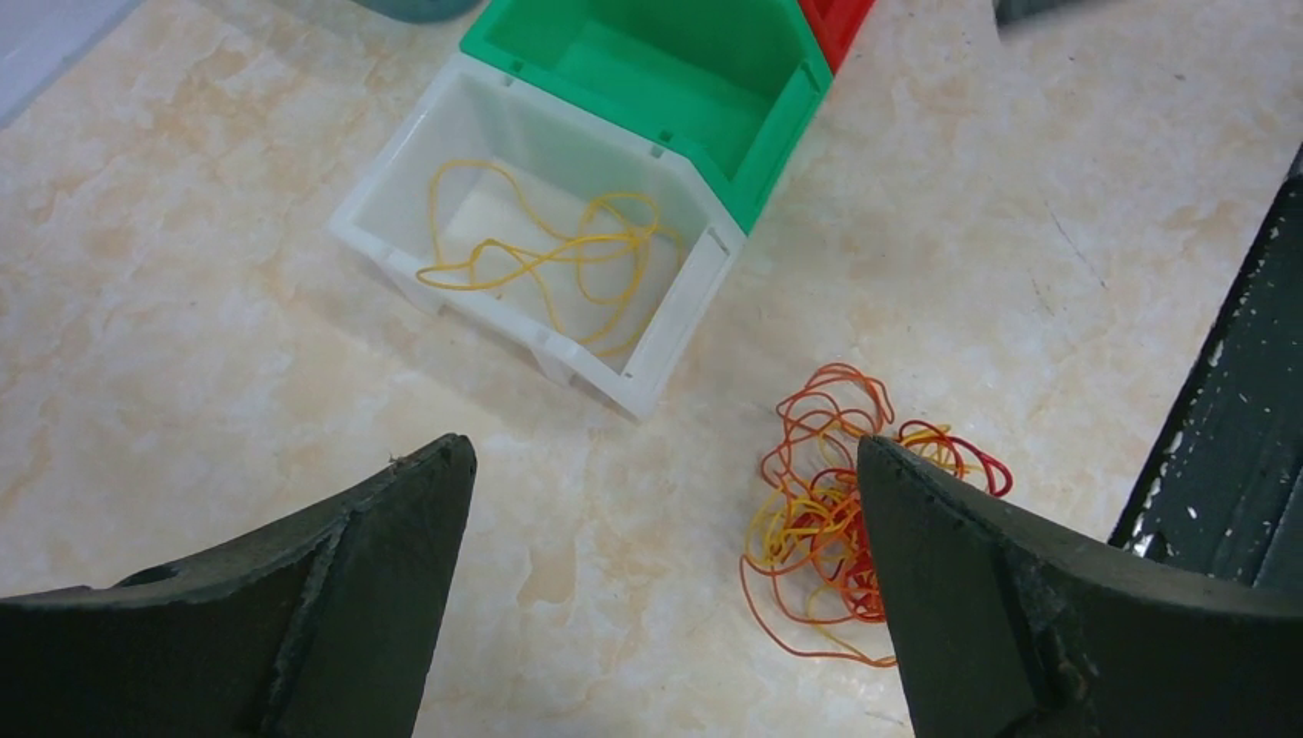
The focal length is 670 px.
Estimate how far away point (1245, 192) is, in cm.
41.8
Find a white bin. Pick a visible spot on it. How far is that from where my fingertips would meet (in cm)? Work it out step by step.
Where the fingertips would meet: pixel (662, 455), depth ≈ 14.9 cm
White bin: pixel (490, 119), depth ≈ 37.2 cm
Forward = object depth - fingertip depth = 37.2 - 14.9 = 22.3 cm
Right of the fingertips ≈ -9.6 cm
Down from the fingertips ≈ -16.0 cm
Distance = √(forward² + right² + down²) = √(22.3² + (-9.6)² + (-16.0)²) = 29.1 cm
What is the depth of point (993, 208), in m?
0.414
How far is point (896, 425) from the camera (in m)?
0.378
